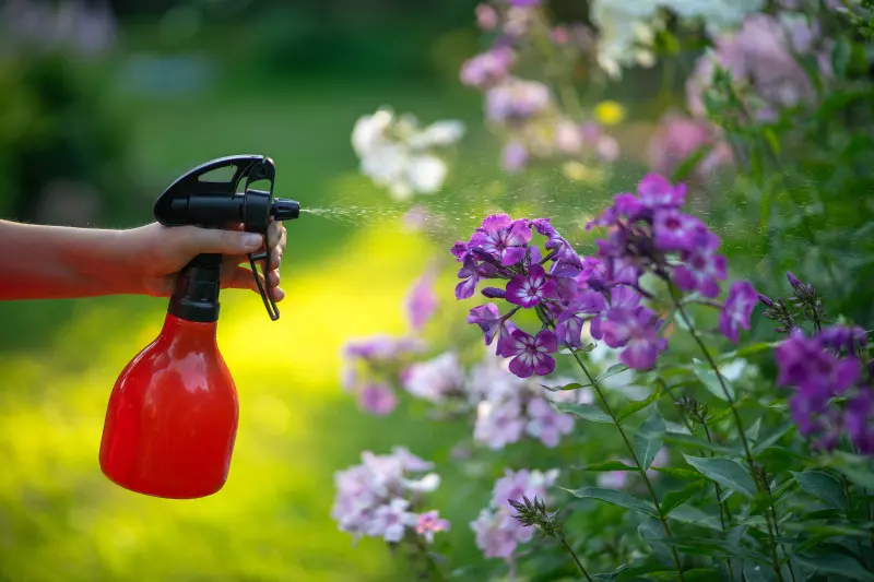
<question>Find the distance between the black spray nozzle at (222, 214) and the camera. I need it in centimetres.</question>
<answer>94.0 centimetres</answer>
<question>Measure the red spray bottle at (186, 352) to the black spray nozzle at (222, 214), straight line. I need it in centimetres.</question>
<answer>9.9 centimetres</answer>
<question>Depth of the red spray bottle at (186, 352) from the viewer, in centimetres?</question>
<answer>97.3 centimetres</answer>
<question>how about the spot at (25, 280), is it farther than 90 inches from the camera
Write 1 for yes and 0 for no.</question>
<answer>0</answer>
